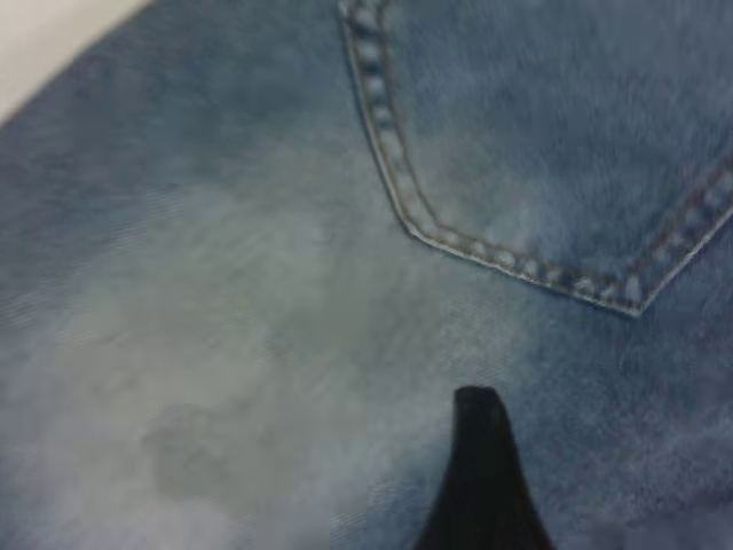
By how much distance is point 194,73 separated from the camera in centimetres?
21.0

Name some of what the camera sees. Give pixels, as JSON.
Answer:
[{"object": "pocket stitching", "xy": [458, 240]}]

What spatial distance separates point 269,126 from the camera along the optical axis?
0.711 feet

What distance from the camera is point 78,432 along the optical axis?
0.204m

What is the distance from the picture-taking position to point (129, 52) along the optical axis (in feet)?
0.675

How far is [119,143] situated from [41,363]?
6.8 cm

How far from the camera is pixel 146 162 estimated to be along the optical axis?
210 mm

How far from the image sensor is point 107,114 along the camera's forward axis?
0.206 m

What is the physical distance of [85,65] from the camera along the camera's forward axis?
20.3 cm

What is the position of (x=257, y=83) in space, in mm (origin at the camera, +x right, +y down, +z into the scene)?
(-36, -62, 215)

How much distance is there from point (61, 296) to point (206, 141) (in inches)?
2.46

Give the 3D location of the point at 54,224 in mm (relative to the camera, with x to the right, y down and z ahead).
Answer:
(-93, -18, 206)

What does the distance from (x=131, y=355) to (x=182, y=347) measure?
0.015 meters

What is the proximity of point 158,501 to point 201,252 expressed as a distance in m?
0.074

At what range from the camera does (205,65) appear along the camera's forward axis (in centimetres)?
21.1
